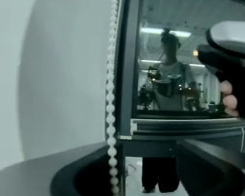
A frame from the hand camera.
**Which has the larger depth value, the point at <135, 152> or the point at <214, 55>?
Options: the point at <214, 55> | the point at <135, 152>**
the point at <135, 152>

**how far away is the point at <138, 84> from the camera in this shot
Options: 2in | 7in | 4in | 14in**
14in

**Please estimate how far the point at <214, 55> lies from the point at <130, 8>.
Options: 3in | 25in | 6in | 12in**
12in

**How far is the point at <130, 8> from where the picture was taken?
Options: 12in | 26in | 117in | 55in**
12in

